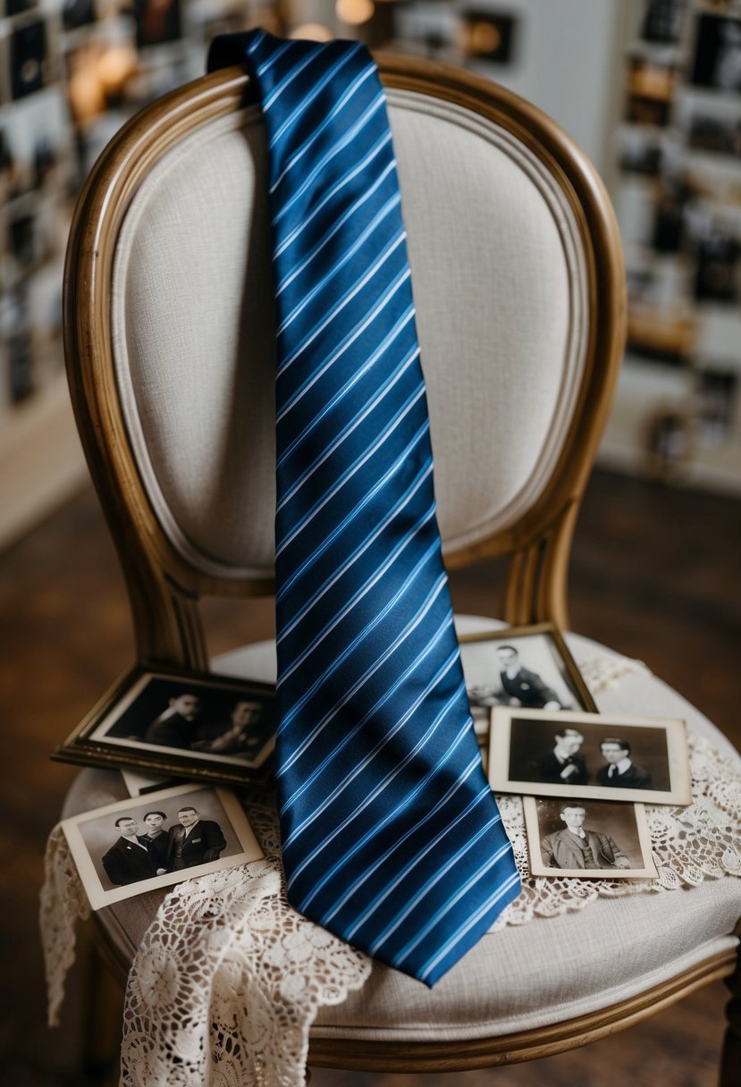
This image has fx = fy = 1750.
> Can you measure the chair backrest at (x=222, y=352) to the blue striped necktie at (x=366, y=546) (centimetres)?
17.3
> The framed photograph at (x=180, y=728) is how far from the spot at pixel (x=280, y=886) (centimetres)?
15.1
> The spot at pixel (x=135, y=350) from the spot at pixel (x=556, y=745), distance (centimetres)?
39.5
